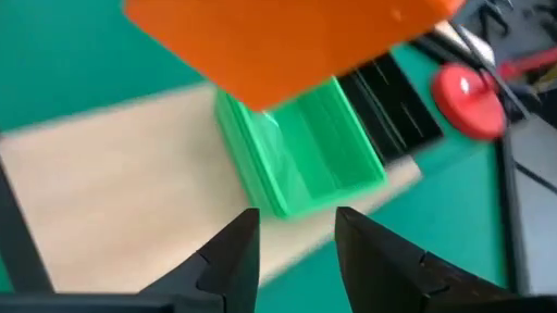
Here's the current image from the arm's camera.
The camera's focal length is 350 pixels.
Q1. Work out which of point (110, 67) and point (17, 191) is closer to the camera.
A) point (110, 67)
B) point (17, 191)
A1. B

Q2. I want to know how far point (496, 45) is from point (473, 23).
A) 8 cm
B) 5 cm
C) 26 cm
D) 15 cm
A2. C

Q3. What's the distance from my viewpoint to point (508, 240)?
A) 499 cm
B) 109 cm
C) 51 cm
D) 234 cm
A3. C

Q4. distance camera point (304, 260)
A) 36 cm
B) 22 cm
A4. A

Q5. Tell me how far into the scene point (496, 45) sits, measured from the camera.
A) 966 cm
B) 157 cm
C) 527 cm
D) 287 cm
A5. D

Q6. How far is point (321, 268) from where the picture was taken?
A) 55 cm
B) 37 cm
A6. B

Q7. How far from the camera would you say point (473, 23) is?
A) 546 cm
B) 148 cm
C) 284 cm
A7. C

